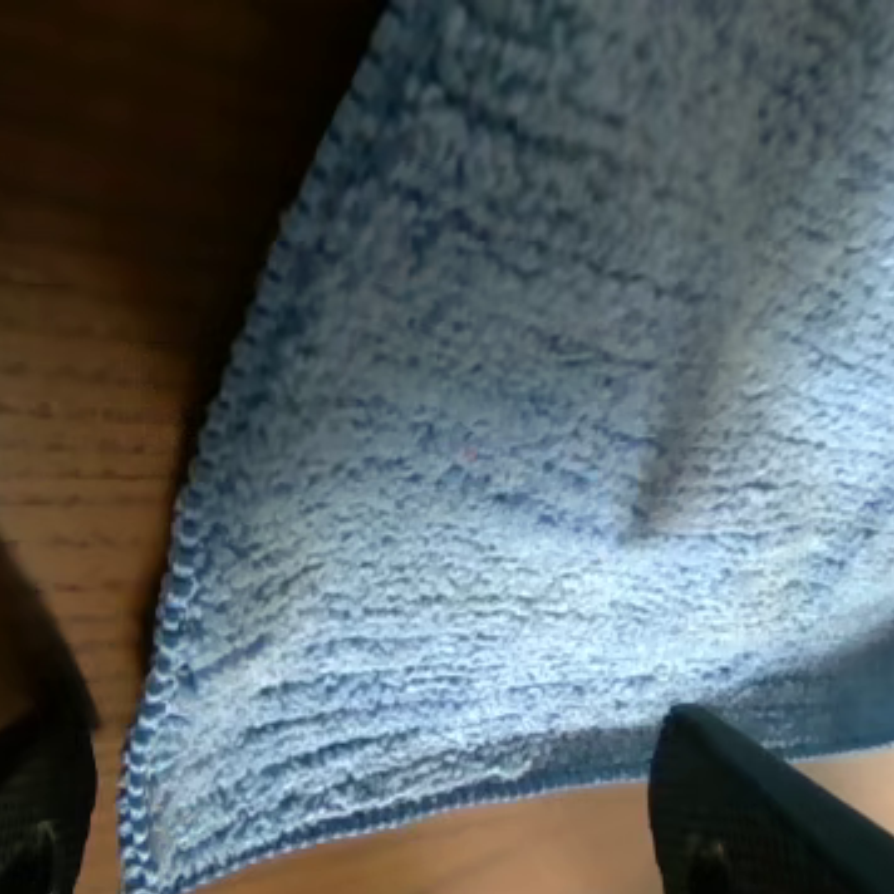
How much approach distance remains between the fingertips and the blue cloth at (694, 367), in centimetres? 2.3 centimetres ahead.
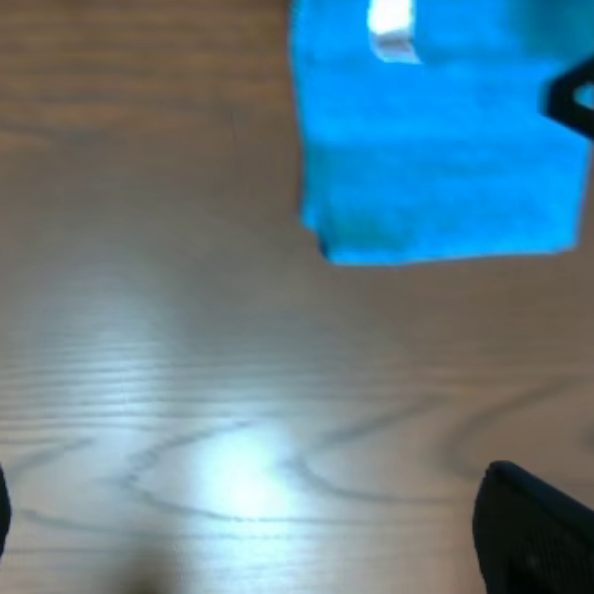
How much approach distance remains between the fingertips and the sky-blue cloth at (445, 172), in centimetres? 22.1 centimetres ahead.
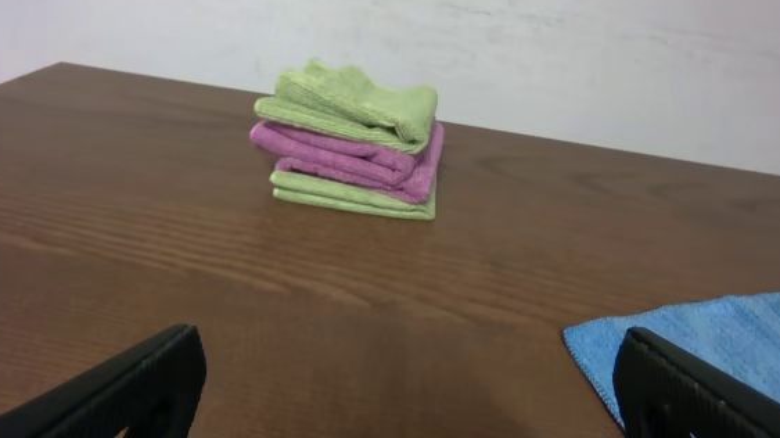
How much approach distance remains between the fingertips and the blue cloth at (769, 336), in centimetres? 19.0 centimetres ahead.
